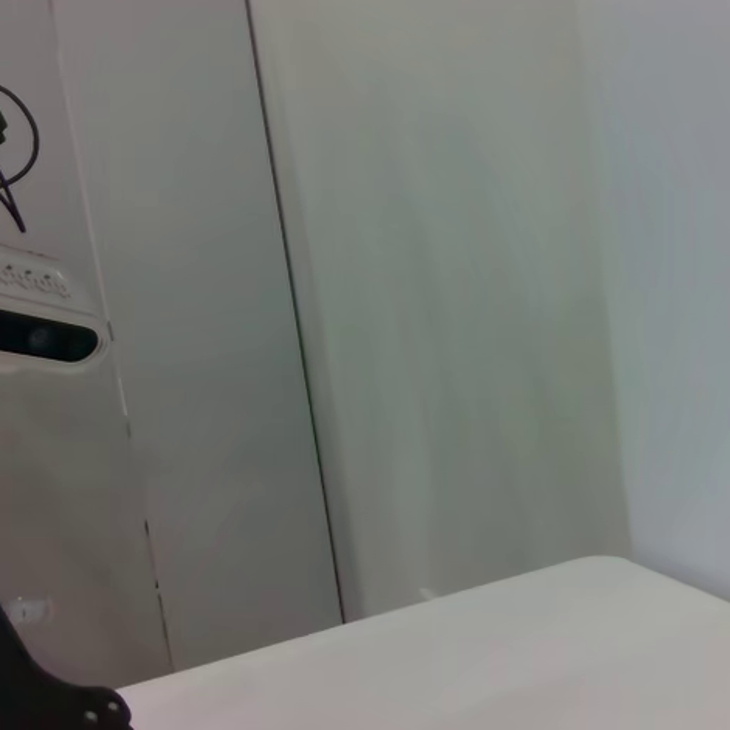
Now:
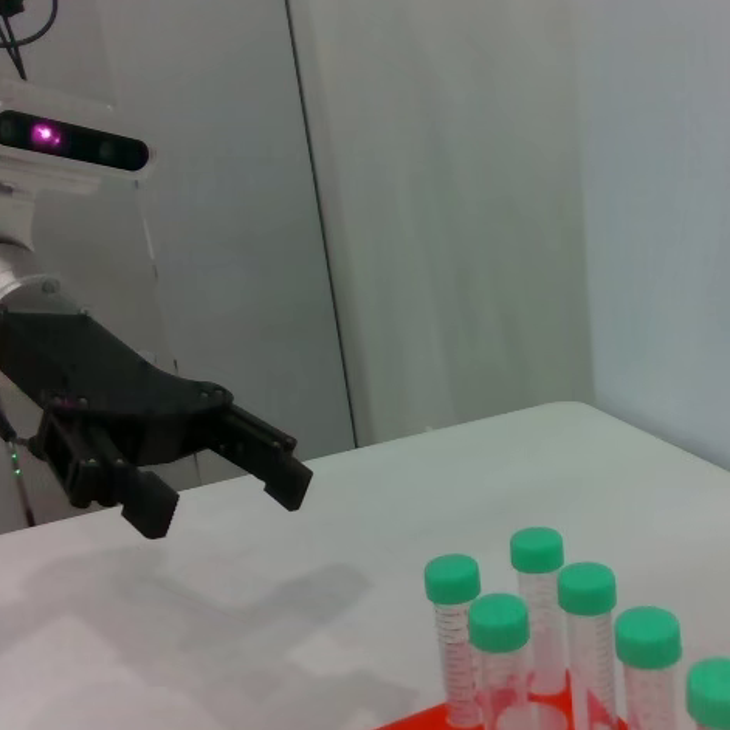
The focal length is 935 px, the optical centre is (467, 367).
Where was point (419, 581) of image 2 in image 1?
out of view
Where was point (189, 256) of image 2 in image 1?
[164, 411]
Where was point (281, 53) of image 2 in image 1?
[263, 202]
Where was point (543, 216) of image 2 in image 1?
[548, 350]
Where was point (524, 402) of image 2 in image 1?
[534, 558]
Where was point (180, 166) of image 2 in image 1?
[156, 318]
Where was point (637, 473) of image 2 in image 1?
[703, 648]
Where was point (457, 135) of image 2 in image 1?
[451, 271]
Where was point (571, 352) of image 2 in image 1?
[587, 499]
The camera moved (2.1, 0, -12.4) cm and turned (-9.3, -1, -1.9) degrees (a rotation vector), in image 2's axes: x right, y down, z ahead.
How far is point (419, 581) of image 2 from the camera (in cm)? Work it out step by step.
In image 1: out of view, so can't triangulate
Depth ≈ 59.6 cm
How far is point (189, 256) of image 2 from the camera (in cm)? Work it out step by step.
In image 1: (164, 411)
Lens distortion: small
Corrected for the turn = (164, 411) rotated by (9.3, 1, 1.9) degrees = (181, 249)
Parallax in x = 181 − 189 = -8 px, too small to triangulate
Depth ≈ 189.9 cm
